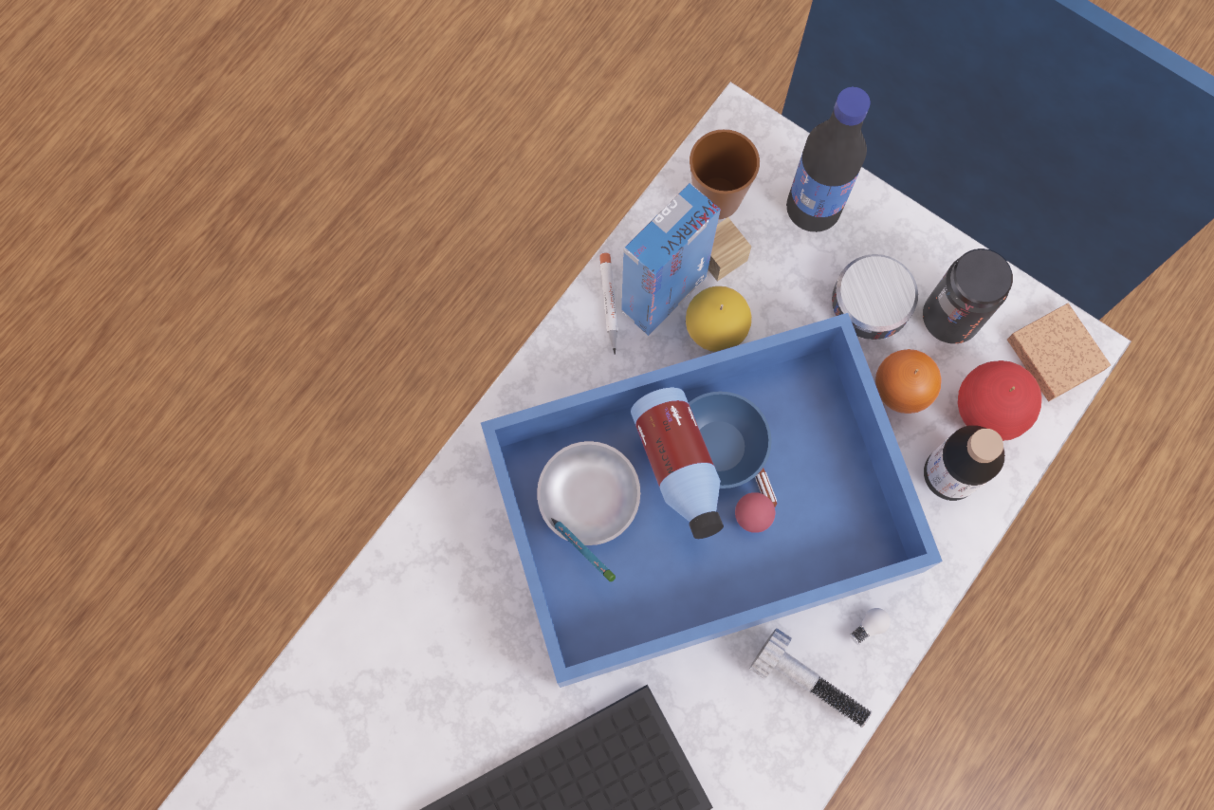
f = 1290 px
depth of the pen at pixel (583, 550)
Give it in feet. Reply in plain English. Measured from the camera, the pen at pixel (583, 550) is 4.0 feet away.
How far does the bowl at pixel (589, 491) lie from the point of view of this shot? Give it in feet. Reply in plain English. From the viewpoint of this photo, the bowl at pixel (589, 491) is 4.2 feet away.
Straight-line distance, the point at (1204, 234) to the point at (1026, 364)? Give it in feet. Reply in plain English. Going straight from the point at (1204, 234) to the point at (1026, 364) covers 4.1 feet.
Depth estimate for the bottle at pixel (830, 164), please. Give it in feet. Reply in plain English. The camera sees the bottle at pixel (830, 164) at a depth of 4.1 feet.
Which has more distance from the camera: the point at (1204, 234) or the point at (783, 444)? Reply in plain English. Of the two, the point at (783, 444) and the point at (1204, 234), the farther is the point at (1204, 234).
The can at pixel (875, 296) closer than 9 feet to the lens? (yes/no) yes
How far away from the viewer does the point at (1026, 364) sit? Give it in feet. Reply in plain English. In camera coordinates, the point at (1026, 364) has a depth of 4.4 feet.
Between the point at (736, 561) and the point at (265, 198), which is further from where the shot was taken? Reply in plain English. Depth comparison of the point at (265, 198) and the point at (736, 561): the farther is the point at (265, 198).
